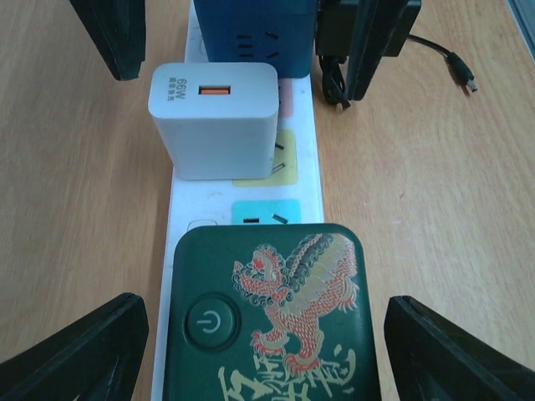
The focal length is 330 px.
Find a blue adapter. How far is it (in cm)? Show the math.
Pixel: (255, 33)
Edges: (202, 39), (313, 39)
Size in the image = 313 − 202 = 111 px
Actual size ≈ 5.7 cm
Distance = focal length × actual size / size in the image = 330 × 5.7 / 111 = 16.9 cm
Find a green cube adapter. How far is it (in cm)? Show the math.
Pixel: (267, 326)
Edges: (170, 312), (369, 312)
Size in the image = 369 − 170 = 199 px
Actual size ≈ 5.4 cm
Distance = focal length × actual size / size in the image = 330 × 5.4 / 199 = 9.0 cm
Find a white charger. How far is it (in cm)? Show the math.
Pixel: (216, 125)
Edges: (155, 121), (277, 121)
Size in the image = 277 − 155 = 122 px
Actual size ≈ 4.7 cm
Distance = focal length × actual size / size in the image = 330 × 4.7 / 122 = 12.7 cm
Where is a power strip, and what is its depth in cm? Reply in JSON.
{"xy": [311, 159], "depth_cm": 17.4}
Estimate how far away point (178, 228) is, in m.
0.16
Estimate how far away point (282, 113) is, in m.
0.18
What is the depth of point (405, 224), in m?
0.19
